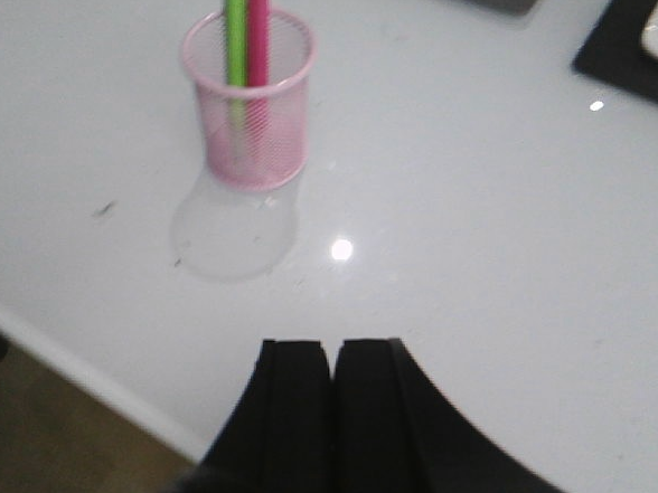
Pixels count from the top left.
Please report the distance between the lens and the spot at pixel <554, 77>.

~20.1 in.

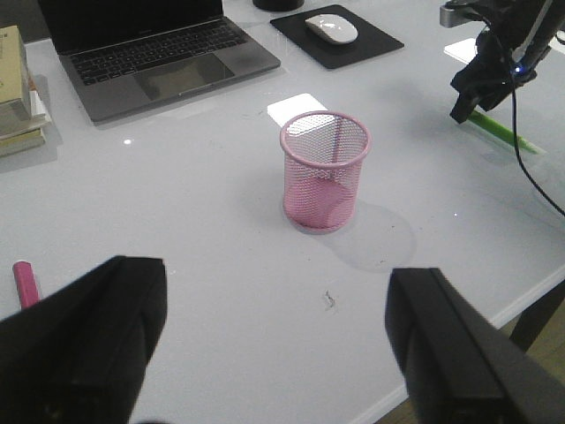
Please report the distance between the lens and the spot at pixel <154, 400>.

~13.6 in.

